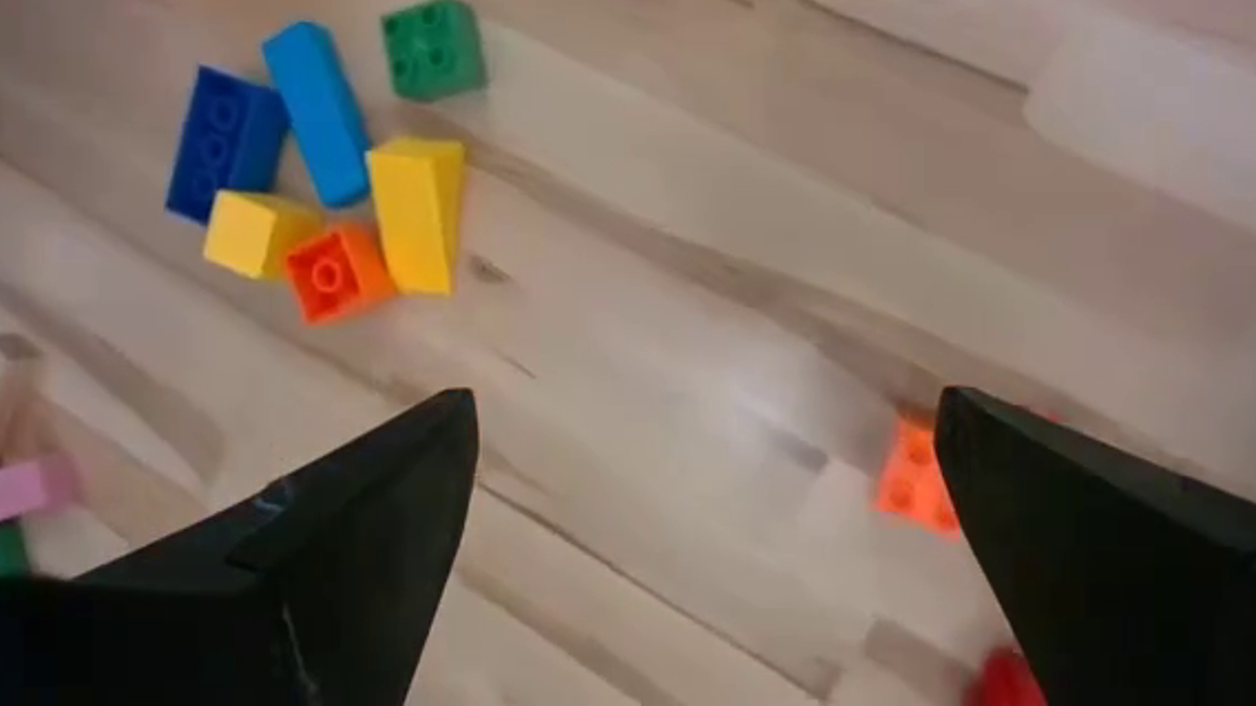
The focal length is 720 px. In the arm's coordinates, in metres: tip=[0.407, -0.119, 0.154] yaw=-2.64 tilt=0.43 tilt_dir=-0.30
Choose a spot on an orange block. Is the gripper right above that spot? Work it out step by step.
Orange block: at (912, 472)
Where the gripper would land: (822, 329)
Gap right in the picture: about 0.032 m
Gap up in the picture: about -0.046 m
Picture right, in the arm's axes = (cos(yaw), sin(yaw)) = (cos(-2.64), sin(-2.64)) = (-0.877, -0.481)
Picture up, in the arm's axes = (-sin(yaw), cos(yaw)) = (0.481, -0.877)
Move = gap right * picture right + gap up * picture up = 0.032 * (-0.877, -0.481) + (-0.046) * (0.481, -0.877) = (-0.050, 0.025) m
Target = tip + move = (0.407, -0.119) + (-0.050, 0.025) = (0.357, -0.094) m
Distance to move = sqrt((-0.050)^2 + 0.025^2) = 0.056 m
Lined up (within 0.02 m)? 0.056 >= 0.02, so no
